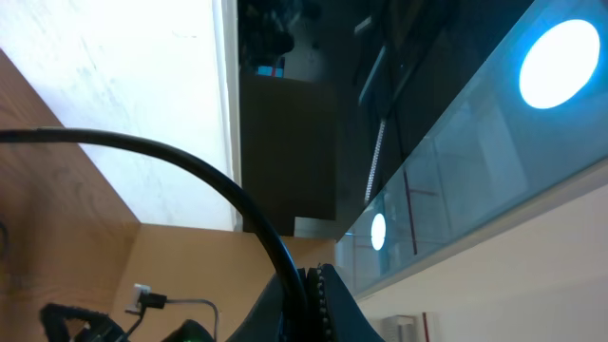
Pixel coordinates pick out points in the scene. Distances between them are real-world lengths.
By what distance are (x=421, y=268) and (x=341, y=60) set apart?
4.468 feet

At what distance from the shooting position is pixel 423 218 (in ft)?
5.43

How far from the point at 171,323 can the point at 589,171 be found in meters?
1.32

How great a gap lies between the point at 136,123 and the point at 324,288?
708 mm

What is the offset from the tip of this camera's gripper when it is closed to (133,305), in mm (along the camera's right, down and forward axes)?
(-258, 167, 363)

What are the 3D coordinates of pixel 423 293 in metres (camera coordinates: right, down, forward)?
(0.798, 0.829, 2.093)

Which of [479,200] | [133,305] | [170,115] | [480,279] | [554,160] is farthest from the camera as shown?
[480,279]

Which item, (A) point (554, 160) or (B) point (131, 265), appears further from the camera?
(B) point (131, 265)

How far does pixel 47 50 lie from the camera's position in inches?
19.88

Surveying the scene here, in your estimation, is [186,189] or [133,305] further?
[186,189]

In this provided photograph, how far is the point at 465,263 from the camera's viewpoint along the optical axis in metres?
1.46

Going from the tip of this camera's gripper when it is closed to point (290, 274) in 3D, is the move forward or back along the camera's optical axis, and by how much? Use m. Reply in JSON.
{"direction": "back", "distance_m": 0.020}

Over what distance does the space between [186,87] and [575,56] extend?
0.99 metres

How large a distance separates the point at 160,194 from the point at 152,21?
0.64 metres

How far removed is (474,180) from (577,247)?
1.399ft

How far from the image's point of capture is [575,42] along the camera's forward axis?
32.34 inches

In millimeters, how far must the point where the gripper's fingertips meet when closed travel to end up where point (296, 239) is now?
1170

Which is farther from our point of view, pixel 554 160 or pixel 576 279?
pixel 576 279

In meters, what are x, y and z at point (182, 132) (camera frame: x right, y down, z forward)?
(-0.276, -0.087, 0.690)

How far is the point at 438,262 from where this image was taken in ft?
4.90

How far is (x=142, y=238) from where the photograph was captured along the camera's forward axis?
45.89 inches

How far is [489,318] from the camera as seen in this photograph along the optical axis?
7.482 feet

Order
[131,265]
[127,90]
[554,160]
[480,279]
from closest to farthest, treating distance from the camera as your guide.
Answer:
[127,90]
[554,160]
[131,265]
[480,279]

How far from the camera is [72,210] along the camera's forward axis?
75.0 cm

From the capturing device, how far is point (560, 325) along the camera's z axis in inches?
71.21

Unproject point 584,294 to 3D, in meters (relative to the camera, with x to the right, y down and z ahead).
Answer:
(1.356, 0.602, 1.489)

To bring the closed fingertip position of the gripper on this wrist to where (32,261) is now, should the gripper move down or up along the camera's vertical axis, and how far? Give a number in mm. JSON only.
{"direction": "down", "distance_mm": 156}
